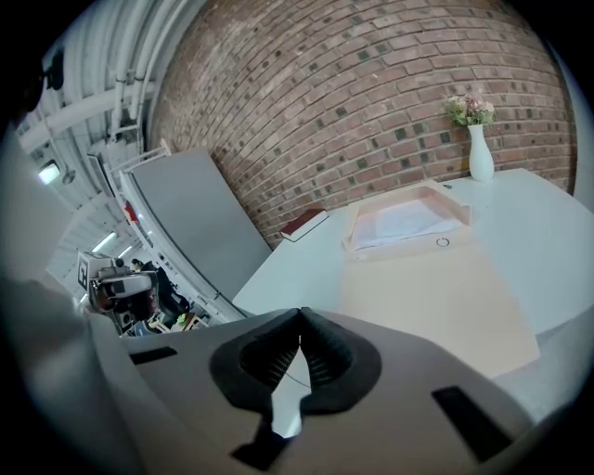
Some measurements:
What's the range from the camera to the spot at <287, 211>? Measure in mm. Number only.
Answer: 935
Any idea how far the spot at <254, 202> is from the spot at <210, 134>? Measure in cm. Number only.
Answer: 63.7
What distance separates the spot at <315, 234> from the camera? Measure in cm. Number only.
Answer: 63.5
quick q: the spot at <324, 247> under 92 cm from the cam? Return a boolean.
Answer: True
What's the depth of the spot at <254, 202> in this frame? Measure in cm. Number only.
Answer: 101.1
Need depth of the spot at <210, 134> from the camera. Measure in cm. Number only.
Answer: 78.1
